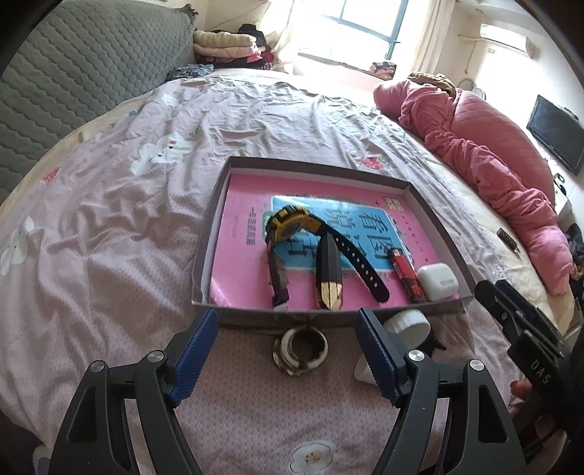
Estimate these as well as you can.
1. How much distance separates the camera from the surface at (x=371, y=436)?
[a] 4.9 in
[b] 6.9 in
a
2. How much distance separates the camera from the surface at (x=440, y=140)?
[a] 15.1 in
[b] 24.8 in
b
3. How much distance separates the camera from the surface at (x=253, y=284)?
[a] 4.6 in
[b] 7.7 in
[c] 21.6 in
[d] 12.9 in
b
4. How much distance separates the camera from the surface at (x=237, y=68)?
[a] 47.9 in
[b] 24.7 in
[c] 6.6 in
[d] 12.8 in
a
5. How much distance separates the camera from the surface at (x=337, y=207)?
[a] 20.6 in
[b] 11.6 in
b
